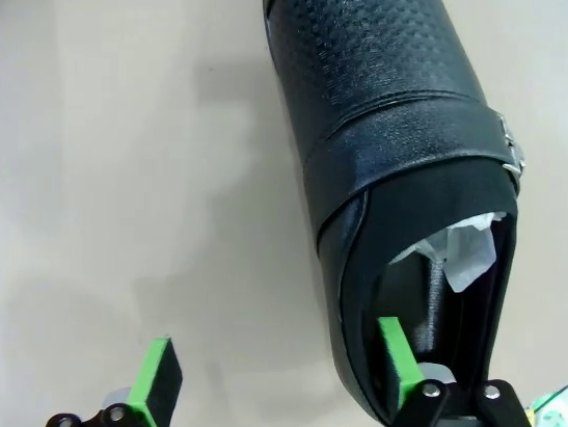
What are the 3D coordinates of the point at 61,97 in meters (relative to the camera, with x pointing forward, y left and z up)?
(0.167, 0.115, 0.062)

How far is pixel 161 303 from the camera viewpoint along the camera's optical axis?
7.88 inches

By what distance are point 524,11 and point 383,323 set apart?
8.24 inches

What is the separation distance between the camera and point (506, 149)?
0.360 feet

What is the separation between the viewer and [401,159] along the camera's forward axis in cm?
10.4

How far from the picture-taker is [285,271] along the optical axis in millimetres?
202

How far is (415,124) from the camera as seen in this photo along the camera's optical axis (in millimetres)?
107

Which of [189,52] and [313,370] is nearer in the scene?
[189,52]

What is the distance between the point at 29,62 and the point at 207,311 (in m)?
0.17

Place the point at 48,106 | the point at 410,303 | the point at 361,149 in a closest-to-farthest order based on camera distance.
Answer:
the point at 361,149 → the point at 410,303 → the point at 48,106

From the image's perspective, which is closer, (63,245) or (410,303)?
(410,303)

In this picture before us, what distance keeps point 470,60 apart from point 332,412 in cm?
24.0

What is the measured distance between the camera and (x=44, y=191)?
178 millimetres

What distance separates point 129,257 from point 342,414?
6.91 inches

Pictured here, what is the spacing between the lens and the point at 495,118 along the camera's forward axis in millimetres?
113

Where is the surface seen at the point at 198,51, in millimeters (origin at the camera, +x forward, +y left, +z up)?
(170, 41, 80)

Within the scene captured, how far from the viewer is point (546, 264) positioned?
0.22 metres
